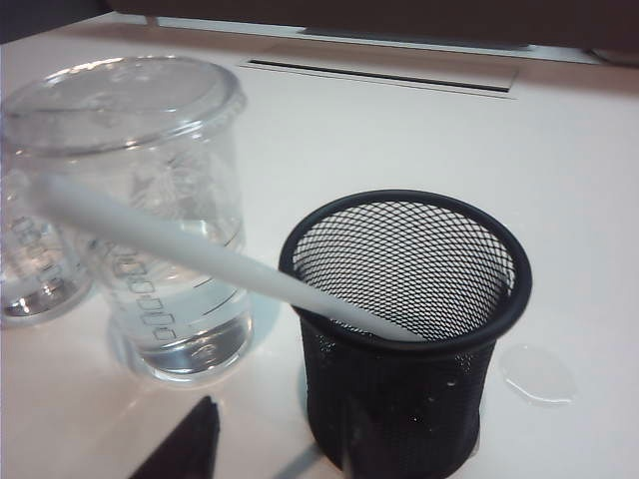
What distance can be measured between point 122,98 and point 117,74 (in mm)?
32

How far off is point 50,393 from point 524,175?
377 mm

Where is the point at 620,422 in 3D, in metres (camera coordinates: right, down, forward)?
(0.139, 0.087, 0.214)

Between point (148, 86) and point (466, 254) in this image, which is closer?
point (148, 86)

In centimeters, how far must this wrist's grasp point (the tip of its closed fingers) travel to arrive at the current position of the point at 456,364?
7.5

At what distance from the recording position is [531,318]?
26.7 cm

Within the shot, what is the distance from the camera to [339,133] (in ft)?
1.553

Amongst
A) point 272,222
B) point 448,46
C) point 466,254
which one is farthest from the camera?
point 448,46

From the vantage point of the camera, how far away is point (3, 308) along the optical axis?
0.878 ft

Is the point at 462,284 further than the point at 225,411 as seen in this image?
No

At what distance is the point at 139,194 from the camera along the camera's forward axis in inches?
6.40

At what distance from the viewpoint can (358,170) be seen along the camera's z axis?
1.350ft

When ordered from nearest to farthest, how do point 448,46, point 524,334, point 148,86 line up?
point 148,86 < point 524,334 < point 448,46

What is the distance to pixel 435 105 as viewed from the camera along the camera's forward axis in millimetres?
520

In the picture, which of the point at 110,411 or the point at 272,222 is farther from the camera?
the point at 272,222

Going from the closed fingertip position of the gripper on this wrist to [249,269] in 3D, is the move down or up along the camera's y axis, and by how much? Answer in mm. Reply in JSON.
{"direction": "up", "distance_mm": 29}

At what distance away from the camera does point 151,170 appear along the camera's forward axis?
157 millimetres

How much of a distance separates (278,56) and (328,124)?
0.260 m

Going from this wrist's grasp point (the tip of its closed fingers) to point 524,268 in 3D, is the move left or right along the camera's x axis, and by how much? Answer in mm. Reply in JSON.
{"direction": "right", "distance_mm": 79}

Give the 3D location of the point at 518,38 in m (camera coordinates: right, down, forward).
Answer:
(0.263, -0.272, 0.621)

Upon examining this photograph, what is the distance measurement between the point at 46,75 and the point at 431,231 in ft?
2.279

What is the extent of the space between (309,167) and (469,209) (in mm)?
251

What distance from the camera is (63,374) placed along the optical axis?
248 mm

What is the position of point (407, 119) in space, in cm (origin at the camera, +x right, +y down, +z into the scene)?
(9.0, -12.9, 49.3)

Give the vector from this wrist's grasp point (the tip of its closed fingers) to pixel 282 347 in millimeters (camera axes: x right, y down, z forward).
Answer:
(-15, 25, 160)

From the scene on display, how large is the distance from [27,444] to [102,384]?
0.134ft

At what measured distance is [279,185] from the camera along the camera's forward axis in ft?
1.302
